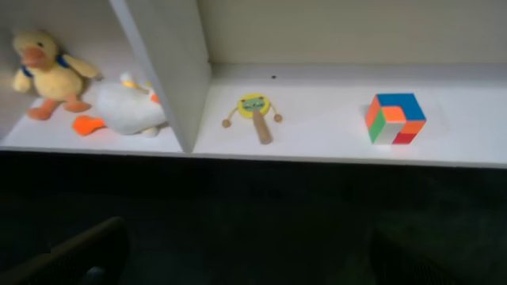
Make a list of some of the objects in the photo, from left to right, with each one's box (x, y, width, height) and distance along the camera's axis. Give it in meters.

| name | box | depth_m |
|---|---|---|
| yellow plush duck | [13, 31, 88, 89] | 0.408 |
| white plush duck | [72, 73, 94, 64] | 0.349 |
| yellow wooden rattle drum | [222, 93, 60, 51] | 0.405 |
| colorful puzzle cube | [366, 93, 60, 51] | 0.322 |

